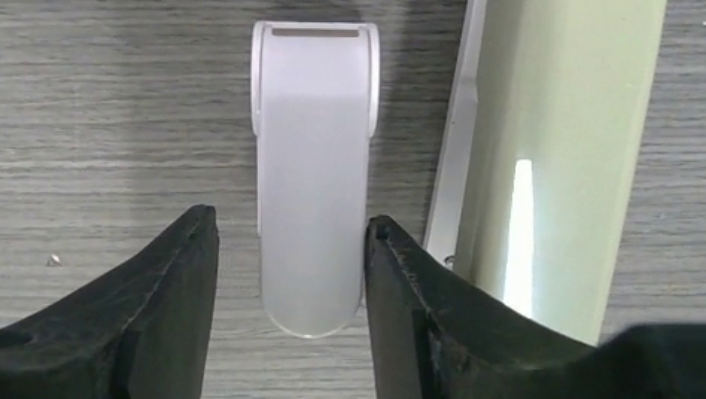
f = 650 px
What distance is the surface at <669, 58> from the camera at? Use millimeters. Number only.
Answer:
163
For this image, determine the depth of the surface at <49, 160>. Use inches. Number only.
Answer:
6.4
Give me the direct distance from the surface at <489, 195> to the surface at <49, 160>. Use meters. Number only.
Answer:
0.113
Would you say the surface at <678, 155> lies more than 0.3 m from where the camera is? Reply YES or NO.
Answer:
NO
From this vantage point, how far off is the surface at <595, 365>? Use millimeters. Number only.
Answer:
43
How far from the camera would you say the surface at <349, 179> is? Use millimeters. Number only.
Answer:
134
